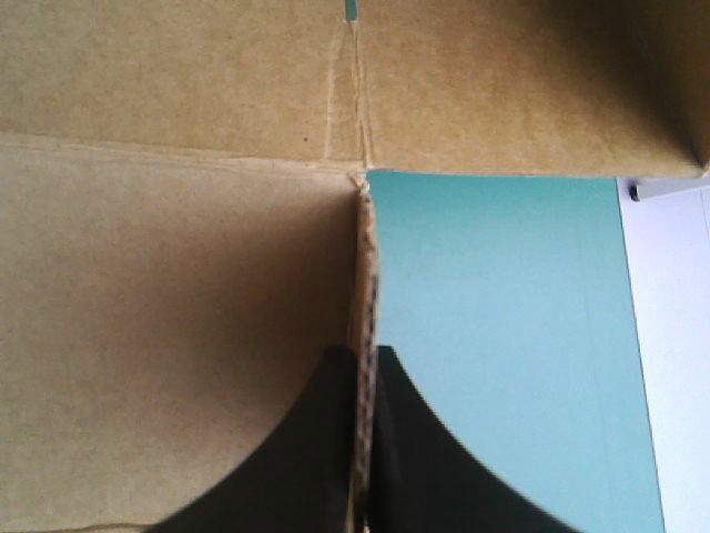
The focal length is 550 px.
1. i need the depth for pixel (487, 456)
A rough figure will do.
Depth: 0.36 m.
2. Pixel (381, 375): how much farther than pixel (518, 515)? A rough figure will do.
Around 0.04 m deeper.
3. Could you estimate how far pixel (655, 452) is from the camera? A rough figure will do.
That's 0.45 m.
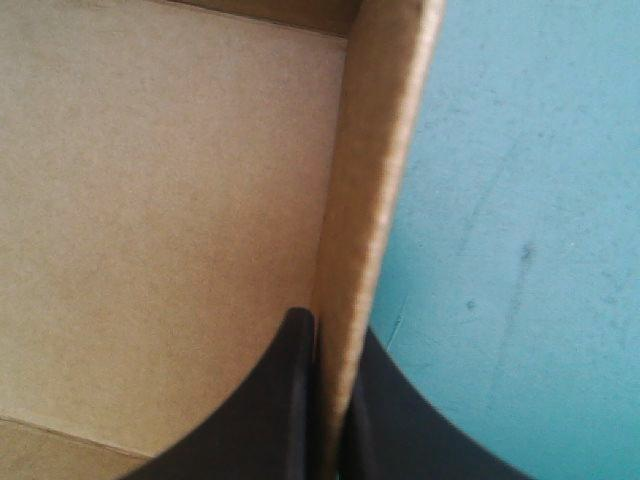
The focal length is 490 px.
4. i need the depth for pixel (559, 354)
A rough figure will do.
Depth: 0.25 m.
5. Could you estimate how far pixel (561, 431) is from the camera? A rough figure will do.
That's 0.25 m.
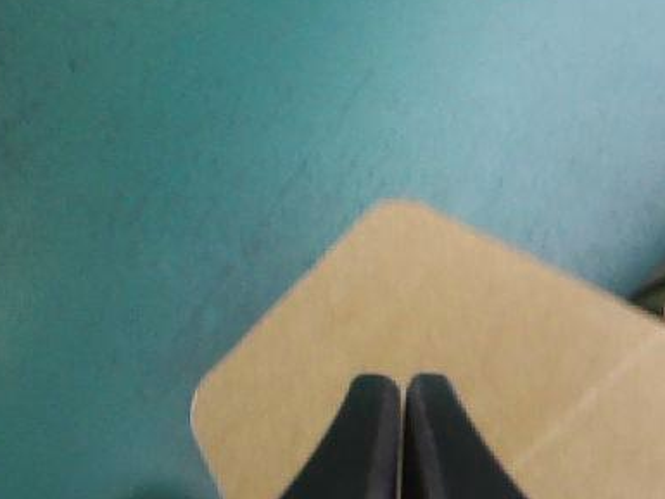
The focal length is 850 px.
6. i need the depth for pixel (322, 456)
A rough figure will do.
Depth: 0.10 m.
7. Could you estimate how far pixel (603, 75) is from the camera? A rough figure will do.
That's 0.38 m.
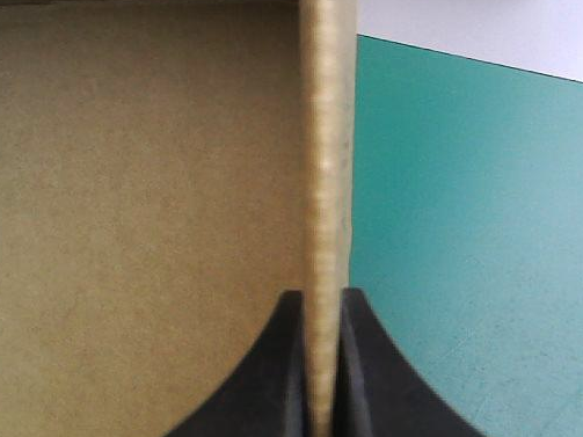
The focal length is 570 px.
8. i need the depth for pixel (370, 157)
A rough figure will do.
Depth: 0.59 m.
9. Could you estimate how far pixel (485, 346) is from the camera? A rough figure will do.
That's 0.46 m.
